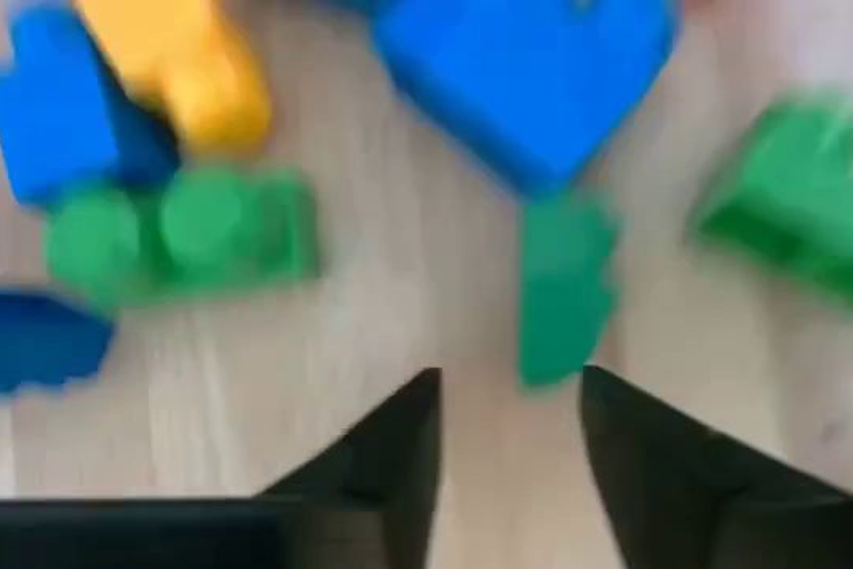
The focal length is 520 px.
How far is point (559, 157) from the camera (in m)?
0.129
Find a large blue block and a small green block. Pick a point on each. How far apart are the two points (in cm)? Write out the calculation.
Large blue block: at (24, 341), depth ≈ 14.0 cm
Small green block: at (216, 237), depth ≈ 13.2 cm
Gap in the image plane ≈ 6.3 cm
Depth gap = 14.0 - 13.2 = 0.8 cm
Distance = √(gap in the image plane² + depth gap²) = √(6.3² + 0.8²) = 6.4 cm
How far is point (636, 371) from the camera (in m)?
0.156
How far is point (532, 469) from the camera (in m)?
0.156
